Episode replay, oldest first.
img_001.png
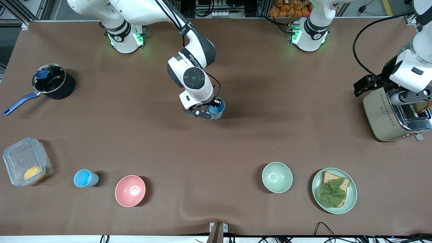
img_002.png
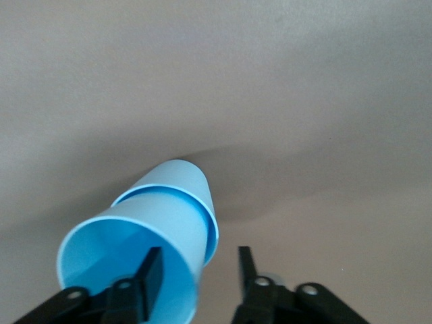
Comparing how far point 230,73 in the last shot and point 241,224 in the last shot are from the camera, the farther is point 241,224 in the last shot.
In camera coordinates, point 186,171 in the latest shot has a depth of 8 in.
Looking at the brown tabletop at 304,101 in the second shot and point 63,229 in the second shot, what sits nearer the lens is the brown tabletop at 304,101 in the second shot.
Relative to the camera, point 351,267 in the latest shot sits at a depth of 11 in.
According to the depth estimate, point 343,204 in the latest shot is 10 in from the camera.
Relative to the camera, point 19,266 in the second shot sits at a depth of 11 in.
